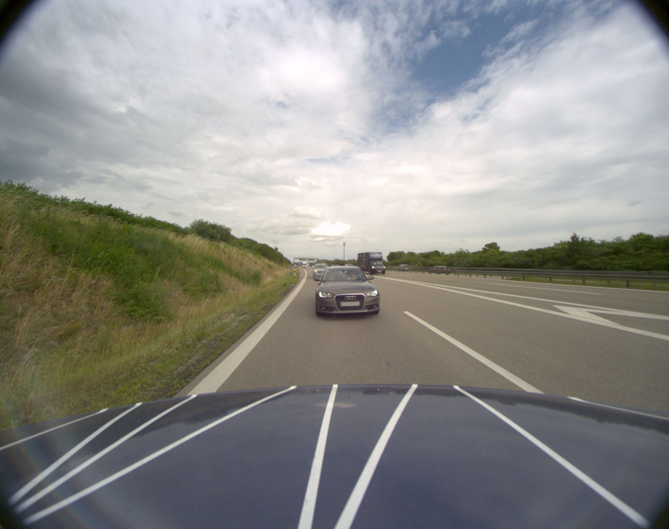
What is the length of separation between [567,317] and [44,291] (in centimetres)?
1414

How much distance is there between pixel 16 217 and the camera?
848cm

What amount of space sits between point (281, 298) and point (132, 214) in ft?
75.4

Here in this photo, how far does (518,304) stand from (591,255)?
35.5 metres

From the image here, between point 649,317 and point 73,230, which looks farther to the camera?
point 73,230

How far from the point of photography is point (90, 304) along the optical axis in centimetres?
688

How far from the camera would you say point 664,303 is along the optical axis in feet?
28.0

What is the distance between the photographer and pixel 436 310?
800 cm

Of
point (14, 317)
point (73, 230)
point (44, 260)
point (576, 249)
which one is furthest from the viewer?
point (576, 249)

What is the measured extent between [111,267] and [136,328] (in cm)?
346

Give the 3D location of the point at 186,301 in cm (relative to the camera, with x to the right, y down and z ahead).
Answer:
(-656, 150, 1030)

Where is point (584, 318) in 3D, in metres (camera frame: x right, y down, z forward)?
(6.75, 1.39, 6.37)

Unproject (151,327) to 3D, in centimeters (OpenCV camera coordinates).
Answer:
(-570, 187, 729)

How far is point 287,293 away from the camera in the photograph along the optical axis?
1437 centimetres

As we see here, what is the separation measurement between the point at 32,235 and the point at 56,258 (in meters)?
1.22

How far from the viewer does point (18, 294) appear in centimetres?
573

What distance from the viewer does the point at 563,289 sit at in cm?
1314

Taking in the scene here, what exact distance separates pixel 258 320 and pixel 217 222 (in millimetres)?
49722

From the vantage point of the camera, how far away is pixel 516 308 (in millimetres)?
7942

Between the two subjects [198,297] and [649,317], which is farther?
[198,297]

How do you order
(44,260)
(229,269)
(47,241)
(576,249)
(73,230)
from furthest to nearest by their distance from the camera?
(576,249) → (229,269) → (73,230) → (47,241) → (44,260)

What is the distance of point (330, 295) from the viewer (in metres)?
6.47

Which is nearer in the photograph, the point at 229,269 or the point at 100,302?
the point at 100,302
